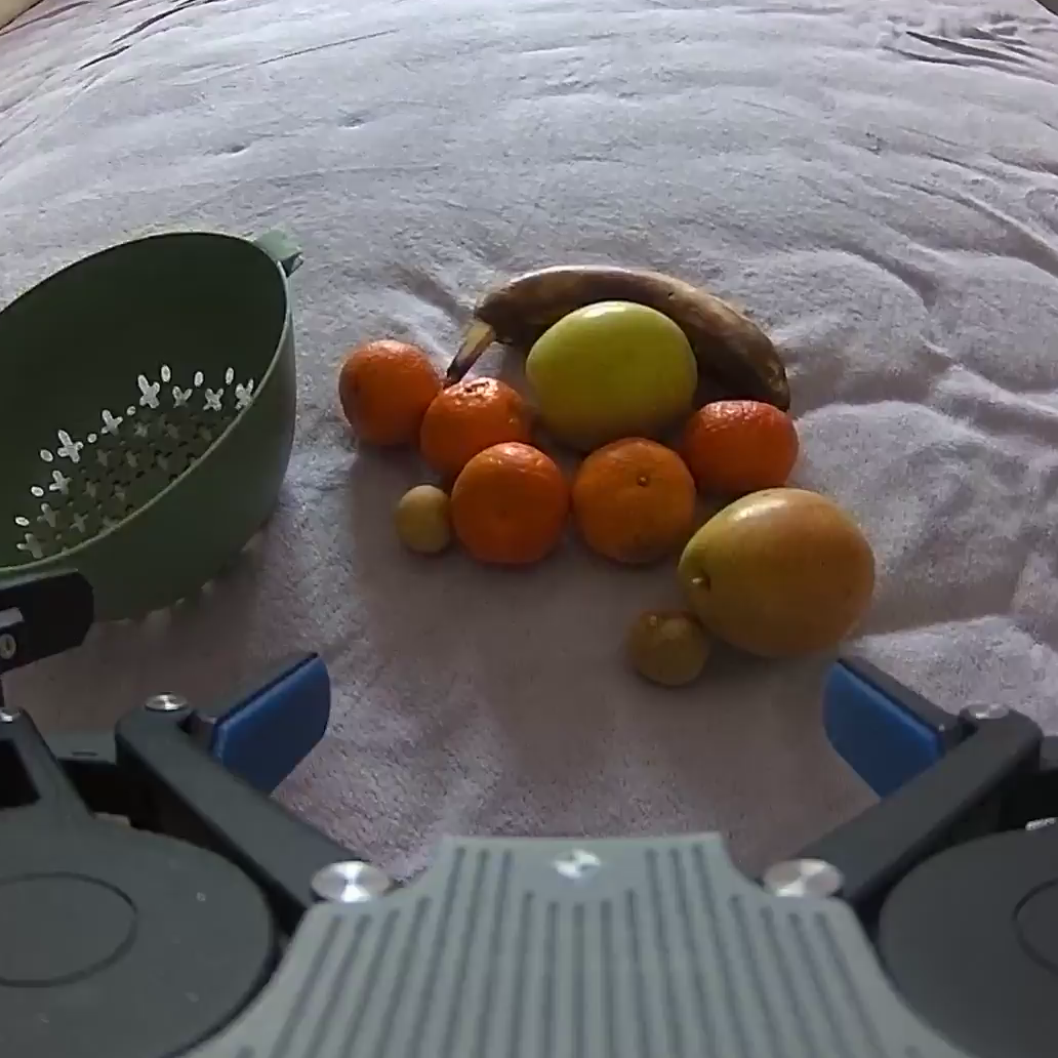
Query: Roughly how far is the green apple located at (616, 369) from the colander located at (109, 434) in the actual scene? Tell me briefly.
Result: Straight line: 269 mm.
Query: I need the width of the orange located at (633, 489). Tell me briefly.
Result: Roughly 45 mm.
